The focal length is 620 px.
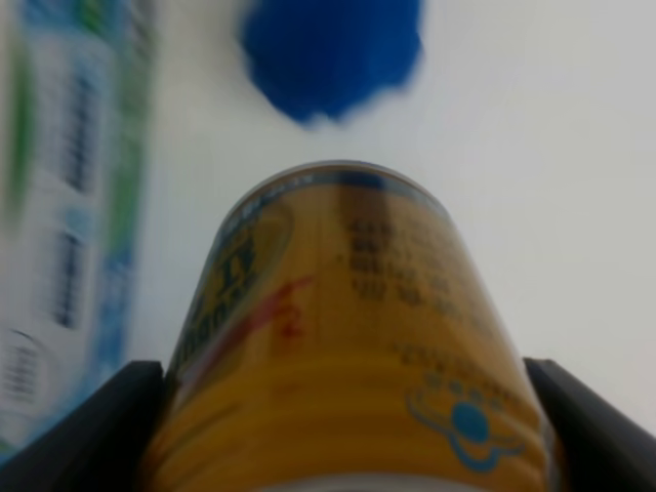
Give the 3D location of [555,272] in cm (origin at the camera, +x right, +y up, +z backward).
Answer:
(12.0, -1.4, -33.6)

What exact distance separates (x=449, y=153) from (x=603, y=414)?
24.1 cm

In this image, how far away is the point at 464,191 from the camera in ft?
1.075

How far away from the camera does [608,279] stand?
33.8 cm

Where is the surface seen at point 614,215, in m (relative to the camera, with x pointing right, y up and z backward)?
(0.150, 0.016, -0.332)

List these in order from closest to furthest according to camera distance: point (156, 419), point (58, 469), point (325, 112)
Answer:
point (58, 469) < point (156, 419) < point (325, 112)

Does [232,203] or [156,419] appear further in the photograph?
[232,203]

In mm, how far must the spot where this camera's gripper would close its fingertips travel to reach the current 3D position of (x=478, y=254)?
228

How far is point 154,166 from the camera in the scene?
12.68 inches

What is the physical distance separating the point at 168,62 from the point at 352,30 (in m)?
0.098

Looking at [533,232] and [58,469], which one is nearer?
[58,469]

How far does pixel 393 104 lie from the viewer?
1.051 ft

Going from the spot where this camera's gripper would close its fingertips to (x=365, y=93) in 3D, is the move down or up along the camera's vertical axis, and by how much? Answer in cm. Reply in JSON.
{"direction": "up", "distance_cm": 10.3}

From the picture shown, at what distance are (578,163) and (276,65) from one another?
0.163 m

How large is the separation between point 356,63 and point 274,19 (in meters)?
0.044

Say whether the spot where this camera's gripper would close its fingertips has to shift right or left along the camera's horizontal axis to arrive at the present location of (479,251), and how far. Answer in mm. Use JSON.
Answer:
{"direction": "right", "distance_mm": 77}

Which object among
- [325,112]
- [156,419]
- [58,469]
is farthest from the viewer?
[325,112]

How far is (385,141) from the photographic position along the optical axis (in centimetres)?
32.2

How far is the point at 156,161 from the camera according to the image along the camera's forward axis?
32.2 cm

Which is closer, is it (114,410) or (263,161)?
(114,410)

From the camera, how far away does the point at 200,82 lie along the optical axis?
0.315 m

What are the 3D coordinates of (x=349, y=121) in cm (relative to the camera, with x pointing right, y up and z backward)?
(1.0, 6.4, -31.9)

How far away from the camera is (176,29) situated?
1.019 ft

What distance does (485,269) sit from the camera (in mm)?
335

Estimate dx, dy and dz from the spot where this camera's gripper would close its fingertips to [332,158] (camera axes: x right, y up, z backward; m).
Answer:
(-0.001, 0.076, -0.203)

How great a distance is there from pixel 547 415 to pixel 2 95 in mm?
278

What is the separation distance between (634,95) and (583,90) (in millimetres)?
27
